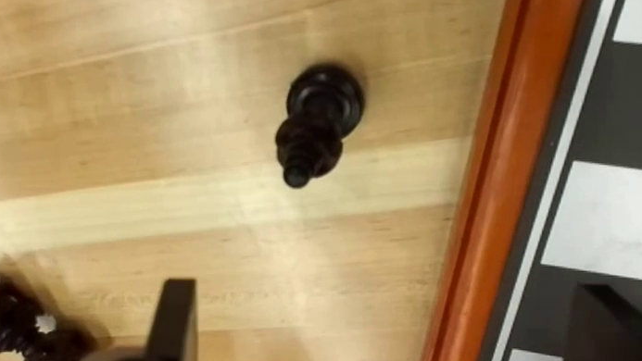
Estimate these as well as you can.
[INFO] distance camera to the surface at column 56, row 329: 12.6 inches.
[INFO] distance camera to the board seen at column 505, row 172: 9.3 inches.
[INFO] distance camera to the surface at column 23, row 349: 11.9 inches.
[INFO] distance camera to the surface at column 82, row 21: 10.1 inches.
